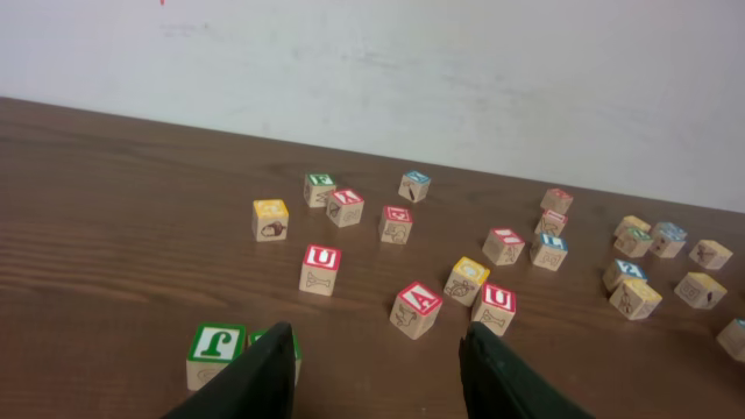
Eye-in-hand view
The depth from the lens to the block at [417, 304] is 309 mm.
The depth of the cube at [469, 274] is 357 mm.
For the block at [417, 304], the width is 38 mm.
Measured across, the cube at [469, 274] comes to 30 mm.
